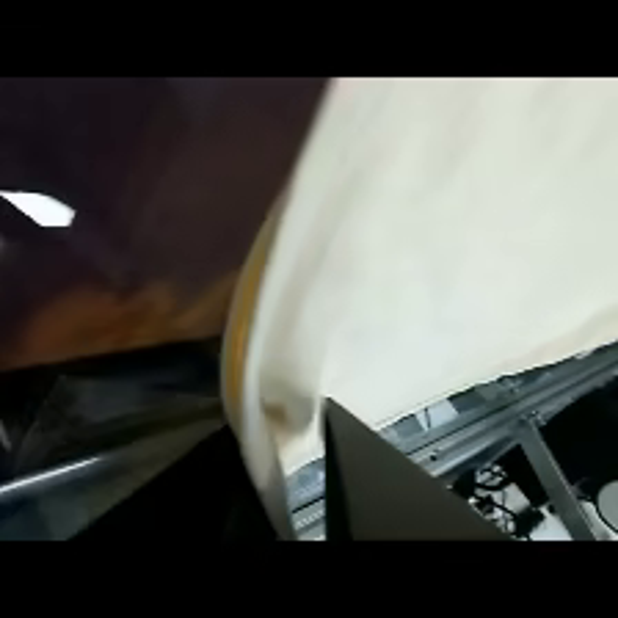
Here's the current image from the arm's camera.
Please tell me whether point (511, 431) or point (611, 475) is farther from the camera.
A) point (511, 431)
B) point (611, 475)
B
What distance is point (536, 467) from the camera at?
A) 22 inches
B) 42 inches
A
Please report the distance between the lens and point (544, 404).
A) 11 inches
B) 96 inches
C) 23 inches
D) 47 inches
C
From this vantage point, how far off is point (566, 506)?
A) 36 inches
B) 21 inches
B
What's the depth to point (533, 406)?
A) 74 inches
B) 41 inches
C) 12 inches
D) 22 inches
D
